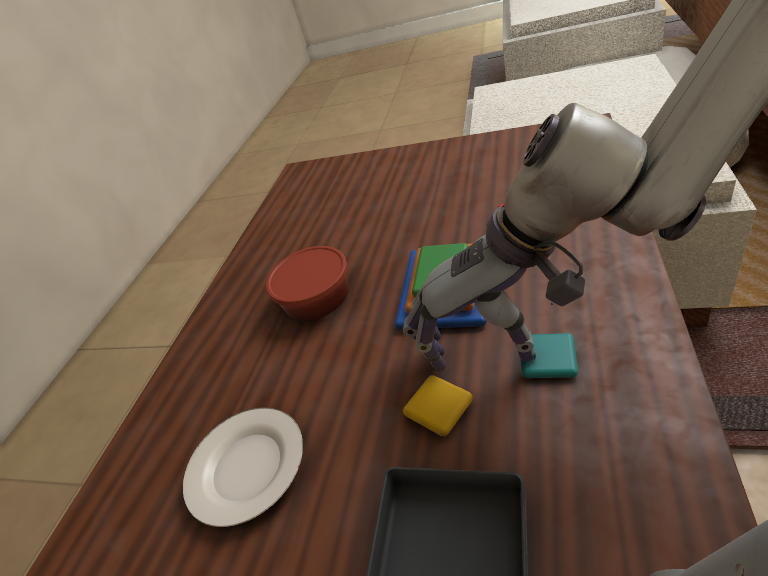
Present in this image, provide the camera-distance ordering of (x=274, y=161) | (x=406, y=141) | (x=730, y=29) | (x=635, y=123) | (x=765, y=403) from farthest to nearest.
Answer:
(x=274, y=161), (x=406, y=141), (x=635, y=123), (x=765, y=403), (x=730, y=29)

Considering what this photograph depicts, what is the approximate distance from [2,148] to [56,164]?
229 millimetres

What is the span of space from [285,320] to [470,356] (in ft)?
0.947

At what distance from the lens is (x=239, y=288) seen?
81.8 cm

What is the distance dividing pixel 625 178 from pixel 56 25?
106.94 inches

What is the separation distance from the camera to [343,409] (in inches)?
22.76

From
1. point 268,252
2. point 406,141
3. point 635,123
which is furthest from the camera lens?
point 406,141

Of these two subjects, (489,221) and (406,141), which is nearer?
(489,221)

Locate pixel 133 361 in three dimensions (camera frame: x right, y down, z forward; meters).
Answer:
(-1.047, 0.307, 2.036)

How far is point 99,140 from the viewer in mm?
2386

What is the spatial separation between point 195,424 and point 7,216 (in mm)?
1887

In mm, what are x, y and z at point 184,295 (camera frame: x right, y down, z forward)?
(-945, 36, 2306)

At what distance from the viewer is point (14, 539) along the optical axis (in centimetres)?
153.0

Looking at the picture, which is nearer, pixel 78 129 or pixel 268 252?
pixel 268 252

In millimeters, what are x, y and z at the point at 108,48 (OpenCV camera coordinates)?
(-1400, -1217, 2474)

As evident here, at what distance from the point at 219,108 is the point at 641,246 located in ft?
10.773

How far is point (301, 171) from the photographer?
109.5 cm

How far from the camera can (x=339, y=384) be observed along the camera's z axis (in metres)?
0.608

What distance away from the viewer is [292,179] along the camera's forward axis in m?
1.076

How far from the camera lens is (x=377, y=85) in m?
3.798

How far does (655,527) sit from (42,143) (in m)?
2.541

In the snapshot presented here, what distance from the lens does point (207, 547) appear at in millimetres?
494

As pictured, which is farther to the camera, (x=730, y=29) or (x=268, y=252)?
(x=268, y=252)
